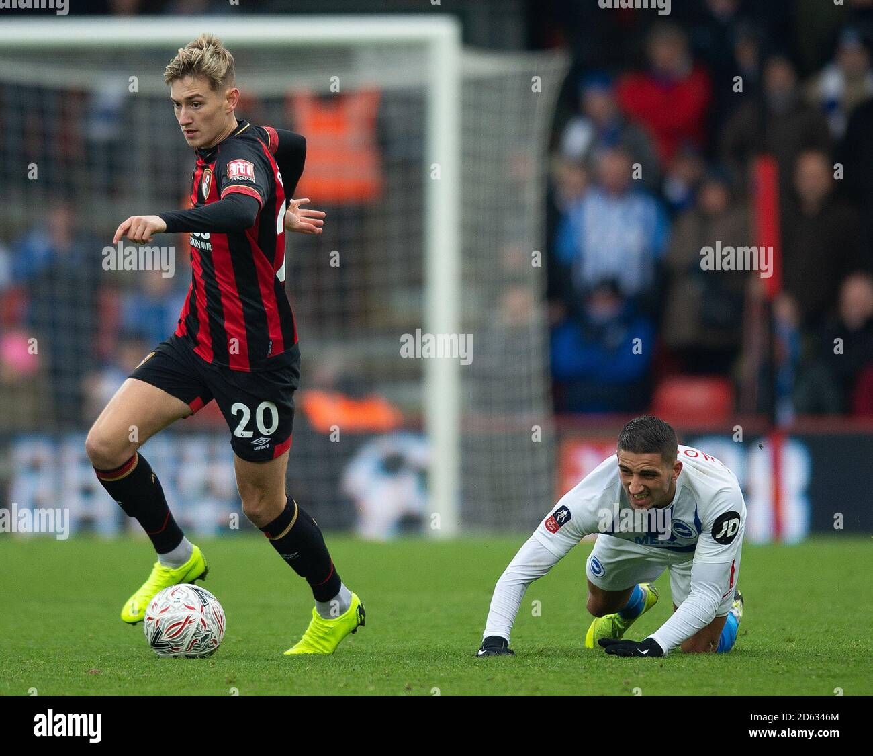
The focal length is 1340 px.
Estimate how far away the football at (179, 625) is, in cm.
528.5
